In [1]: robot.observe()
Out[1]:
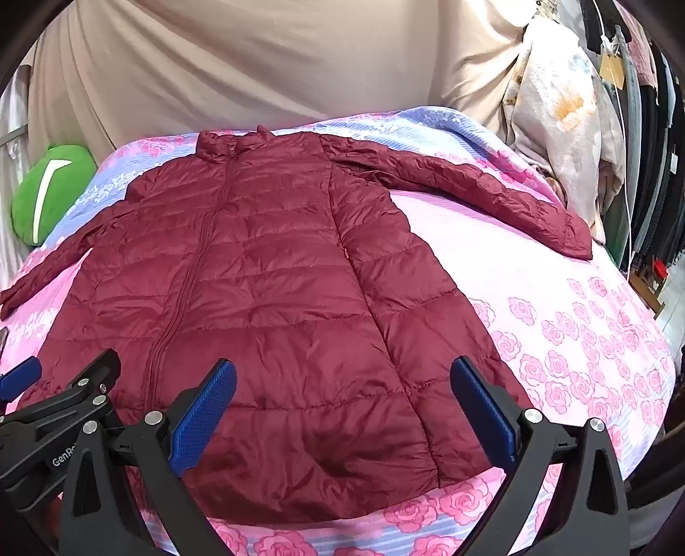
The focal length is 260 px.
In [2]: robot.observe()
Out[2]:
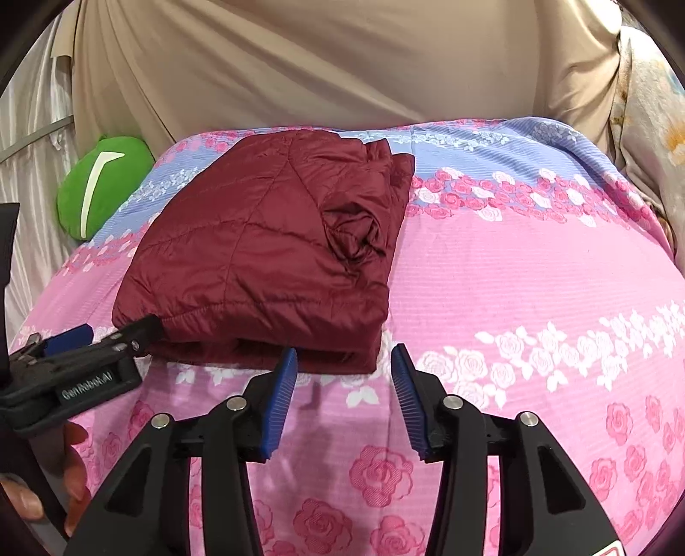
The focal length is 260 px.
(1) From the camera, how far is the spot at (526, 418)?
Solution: Its depth is about 63 millimetres.
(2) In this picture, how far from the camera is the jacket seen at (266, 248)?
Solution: Roughly 162 millimetres from the viewpoint.
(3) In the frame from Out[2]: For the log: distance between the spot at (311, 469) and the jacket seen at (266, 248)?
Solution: 141 millimetres
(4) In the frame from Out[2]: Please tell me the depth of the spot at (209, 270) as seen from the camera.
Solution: Somewhere near 158 millimetres.
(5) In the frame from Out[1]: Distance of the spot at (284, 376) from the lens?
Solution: About 178 millimetres.
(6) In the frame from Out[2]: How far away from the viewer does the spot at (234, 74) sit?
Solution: The depth is 423 millimetres.
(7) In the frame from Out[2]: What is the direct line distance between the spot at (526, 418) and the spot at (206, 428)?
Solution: roughly 99 millimetres
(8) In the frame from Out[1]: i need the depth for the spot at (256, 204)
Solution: I'd say 331 millimetres.
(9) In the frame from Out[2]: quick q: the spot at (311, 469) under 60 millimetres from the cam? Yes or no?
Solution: No.
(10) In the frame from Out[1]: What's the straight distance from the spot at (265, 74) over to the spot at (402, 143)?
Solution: I'd say 400 millimetres.
